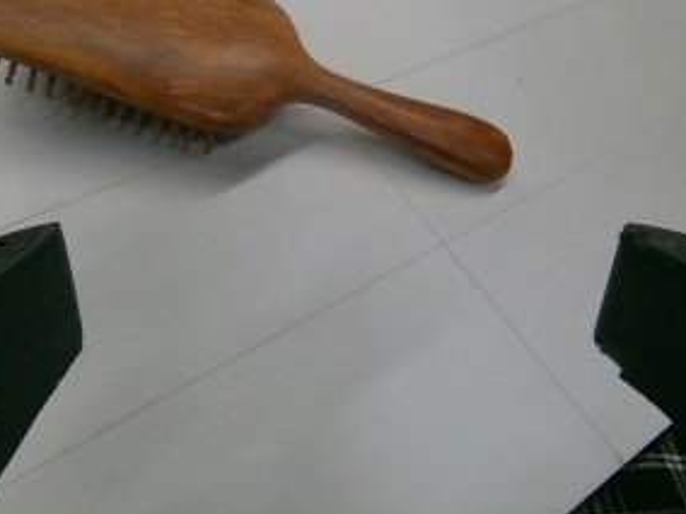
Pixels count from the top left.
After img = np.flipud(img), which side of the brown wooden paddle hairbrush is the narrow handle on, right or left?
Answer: Right.
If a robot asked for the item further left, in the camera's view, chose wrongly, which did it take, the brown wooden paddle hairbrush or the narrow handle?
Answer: The narrow handle.
